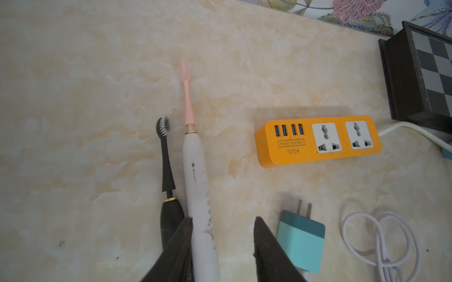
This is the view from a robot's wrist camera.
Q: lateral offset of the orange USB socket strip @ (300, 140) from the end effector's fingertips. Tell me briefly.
3.4 inches to the right, more or less.
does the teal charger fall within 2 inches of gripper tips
nope
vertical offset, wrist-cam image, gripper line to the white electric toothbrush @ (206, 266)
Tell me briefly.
2.7 inches down in the tool frame.
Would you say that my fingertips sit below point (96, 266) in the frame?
Nope.
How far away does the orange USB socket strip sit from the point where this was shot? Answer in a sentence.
I'd estimate 7.1 inches.
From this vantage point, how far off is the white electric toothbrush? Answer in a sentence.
The depth is 5.4 inches.
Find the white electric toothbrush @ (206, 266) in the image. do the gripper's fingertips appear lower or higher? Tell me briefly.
The gripper's fingertips are higher in the image.
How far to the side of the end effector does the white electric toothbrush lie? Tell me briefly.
0.6 inches to the left, more or less.
